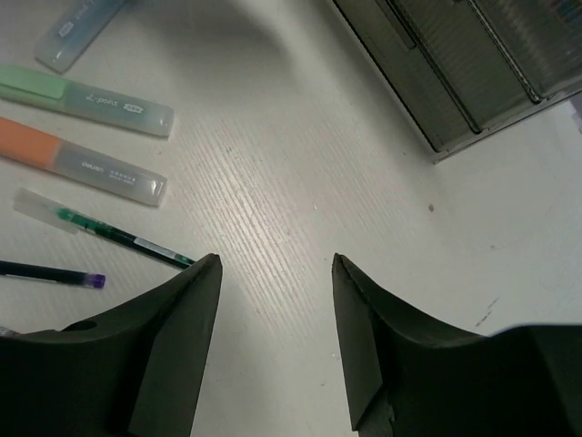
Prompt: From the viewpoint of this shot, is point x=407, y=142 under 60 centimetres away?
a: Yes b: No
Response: a: Yes

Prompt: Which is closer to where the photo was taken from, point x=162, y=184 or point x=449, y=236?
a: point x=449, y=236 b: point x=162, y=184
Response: b: point x=162, y=184

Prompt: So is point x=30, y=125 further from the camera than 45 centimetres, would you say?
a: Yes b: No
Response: b: No

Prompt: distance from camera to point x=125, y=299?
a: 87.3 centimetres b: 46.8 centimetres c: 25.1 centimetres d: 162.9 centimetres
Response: c: 25.1 centimetres

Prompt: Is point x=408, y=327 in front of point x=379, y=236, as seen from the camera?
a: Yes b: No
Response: a: Yes

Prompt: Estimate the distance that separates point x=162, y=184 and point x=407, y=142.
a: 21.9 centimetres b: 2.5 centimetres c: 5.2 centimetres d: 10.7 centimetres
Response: a: 21.9 centimetres

